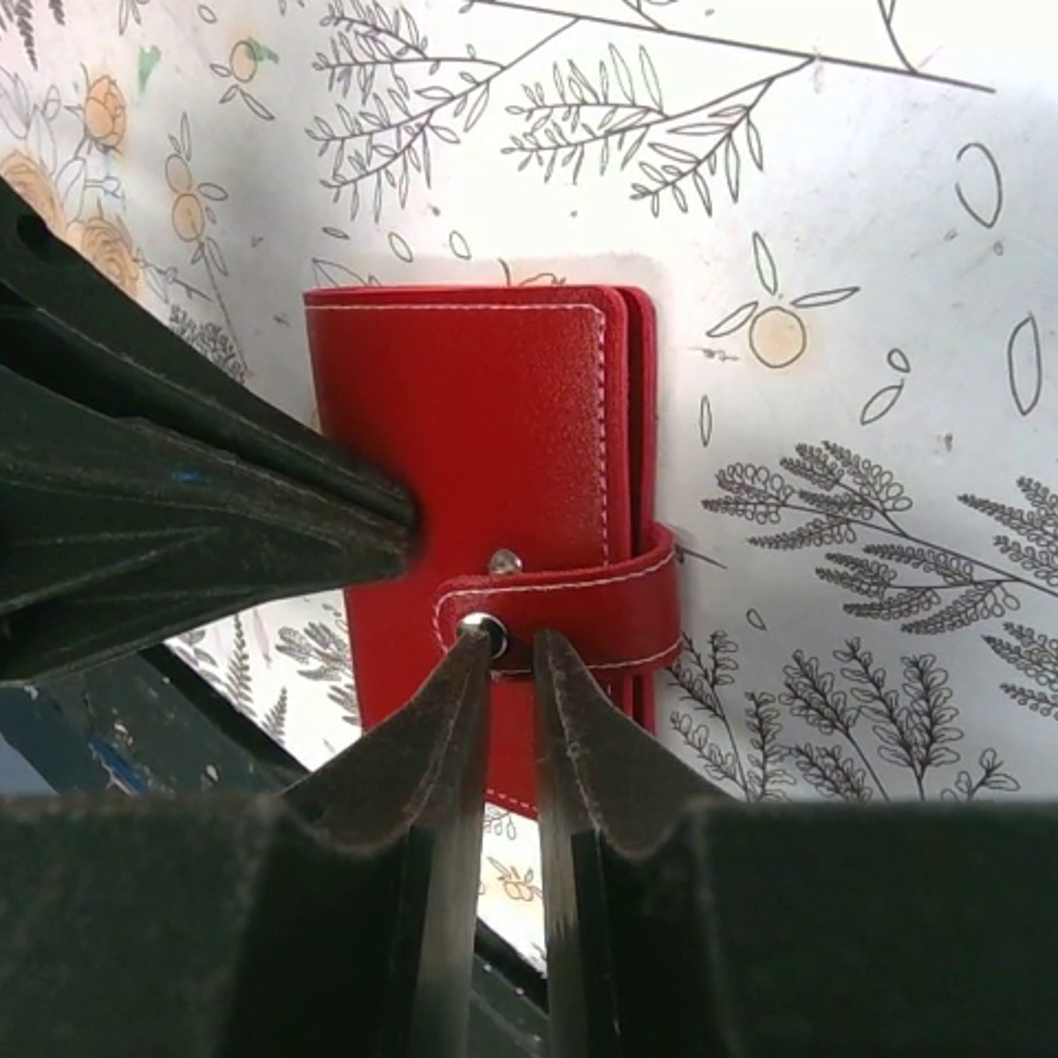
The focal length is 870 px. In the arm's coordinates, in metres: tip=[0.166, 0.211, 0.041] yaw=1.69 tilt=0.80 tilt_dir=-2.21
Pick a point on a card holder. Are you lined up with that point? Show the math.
Card holder: at (505, 397)
Where the gripper would land if it went straight down: (523, 644)
Offset right in the image ~ -0.011 m
Offset up in the image ~ 0.041 m
Image right, in the arm's axes = (cos(yaw), sin(yaw)) = (cos(1.69), sin(1.69)) = (-0.119, 0.993)
Image up, in the arm's axes = (-sin(yaw), cos(yaw)) = (-0.993, -0.119)
Move = offset right * image right + offset up * image up = -0.011 * (-0.119, 0.993) + 0.041 * (-0.993, -0.119) = (-0.039, -0.016) m
Target = tip + move = (0.166, 0.211) + (-0.039, -0.016) = (0.127, 0.195) m
Length of the move = sqrt((-0.039)**2 + (-0.016)**2) = 0.042 m
Lined up (within 0.02 m)? 0.042 >= 0.02, so no
